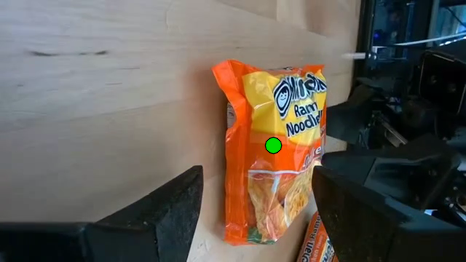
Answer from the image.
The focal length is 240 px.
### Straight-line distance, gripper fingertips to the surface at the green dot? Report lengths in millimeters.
From the end effector fingertips to the surface at the green dot it is 19 millimeters.

